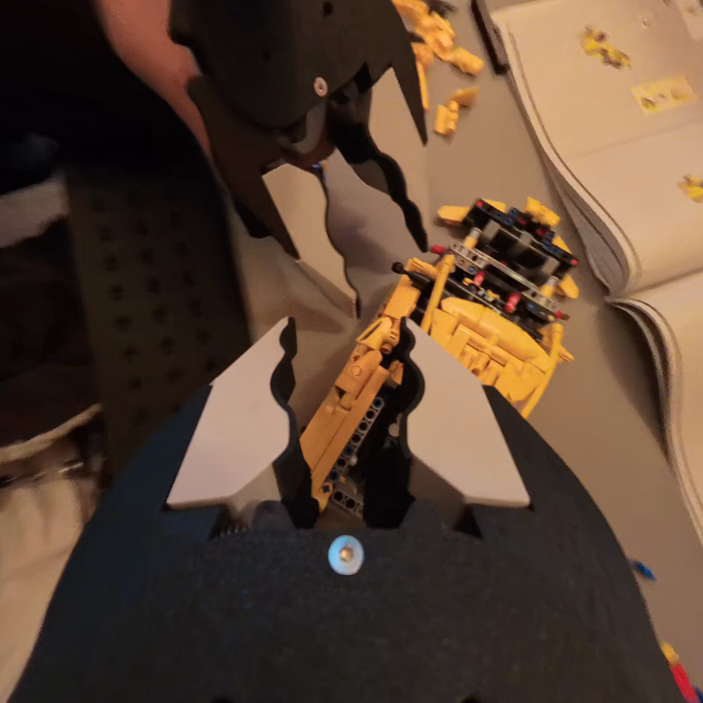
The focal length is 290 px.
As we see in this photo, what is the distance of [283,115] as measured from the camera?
11.8cm

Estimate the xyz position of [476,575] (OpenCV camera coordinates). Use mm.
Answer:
(20, 36, 47)

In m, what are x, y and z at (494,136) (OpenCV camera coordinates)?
(0.119, -0.179, 0.245)

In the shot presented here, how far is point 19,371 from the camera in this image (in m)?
0.180

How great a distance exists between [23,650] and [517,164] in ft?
1.550

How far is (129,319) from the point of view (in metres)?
0.193

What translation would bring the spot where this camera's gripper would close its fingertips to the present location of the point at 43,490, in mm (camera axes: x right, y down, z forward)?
(-198, 105, 39)

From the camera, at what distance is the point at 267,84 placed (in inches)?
4.39

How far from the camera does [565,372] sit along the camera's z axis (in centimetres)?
22.8

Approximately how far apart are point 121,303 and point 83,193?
8.2cm

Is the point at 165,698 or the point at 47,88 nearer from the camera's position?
the point at 165,698

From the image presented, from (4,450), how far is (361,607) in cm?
23.9

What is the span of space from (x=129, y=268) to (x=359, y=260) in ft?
0.518

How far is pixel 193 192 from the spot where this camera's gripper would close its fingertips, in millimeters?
159

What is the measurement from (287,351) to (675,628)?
1.121 feet

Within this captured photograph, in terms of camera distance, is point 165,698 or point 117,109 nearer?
point 165,698

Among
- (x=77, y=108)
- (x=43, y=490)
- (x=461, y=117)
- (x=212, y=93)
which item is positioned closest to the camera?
(x=212, y=93)

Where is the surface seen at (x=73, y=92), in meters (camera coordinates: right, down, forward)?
(-0.142, -0.132, 0.150)

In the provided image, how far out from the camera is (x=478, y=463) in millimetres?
69

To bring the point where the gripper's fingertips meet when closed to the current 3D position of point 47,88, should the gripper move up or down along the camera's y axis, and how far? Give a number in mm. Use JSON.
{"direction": "up", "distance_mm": 114}

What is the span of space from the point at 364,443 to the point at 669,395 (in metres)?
0.223

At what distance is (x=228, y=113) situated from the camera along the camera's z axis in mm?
113

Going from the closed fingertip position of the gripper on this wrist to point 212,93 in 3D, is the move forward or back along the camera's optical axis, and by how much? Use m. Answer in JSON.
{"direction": "back", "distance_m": 0.044}

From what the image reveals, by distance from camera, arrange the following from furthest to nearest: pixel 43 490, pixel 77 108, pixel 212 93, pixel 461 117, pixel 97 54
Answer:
pixel 461 117 > pixel 43 490 > pixel 77 108 > pixel 97 54 > pixel 212 93

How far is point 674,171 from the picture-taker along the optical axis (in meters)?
0.227

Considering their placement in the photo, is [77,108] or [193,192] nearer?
[77,108]

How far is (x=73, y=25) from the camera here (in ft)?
0.415
